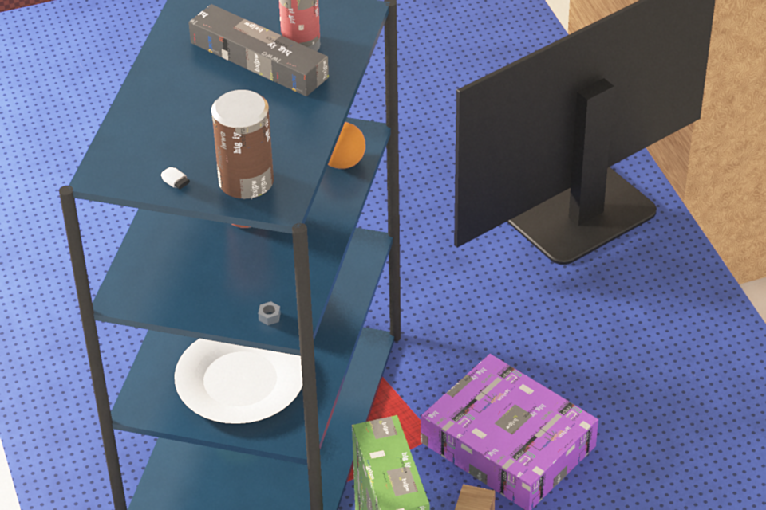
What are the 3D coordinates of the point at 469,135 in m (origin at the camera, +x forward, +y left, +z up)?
(3.009, -0.130, 0.181)

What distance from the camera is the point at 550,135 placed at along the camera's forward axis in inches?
123.48

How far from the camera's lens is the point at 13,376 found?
3.078m

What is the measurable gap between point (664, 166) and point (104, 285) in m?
1.748

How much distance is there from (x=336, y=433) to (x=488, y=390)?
0.235 m

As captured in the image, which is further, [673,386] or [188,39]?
[673,386]

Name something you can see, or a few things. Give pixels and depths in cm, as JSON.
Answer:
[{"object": "can", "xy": [242, 144], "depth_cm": 232.7}, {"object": "nut", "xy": [267, 309], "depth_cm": 255.2}]

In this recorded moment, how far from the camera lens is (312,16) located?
2547mm

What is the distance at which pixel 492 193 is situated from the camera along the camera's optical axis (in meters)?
3.132

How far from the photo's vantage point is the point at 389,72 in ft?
8.985

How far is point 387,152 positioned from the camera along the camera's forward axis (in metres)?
2.847

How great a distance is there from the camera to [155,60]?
2585 mm

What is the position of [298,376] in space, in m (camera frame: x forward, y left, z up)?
(2.747, 0.116, -0.167)

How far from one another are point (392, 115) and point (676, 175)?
134.6 cm

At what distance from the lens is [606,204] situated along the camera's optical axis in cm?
332.0

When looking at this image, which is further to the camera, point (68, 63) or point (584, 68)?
point (68, 63)

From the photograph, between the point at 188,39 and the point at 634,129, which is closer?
the point at 188,39

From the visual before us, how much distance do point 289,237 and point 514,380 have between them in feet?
1.632
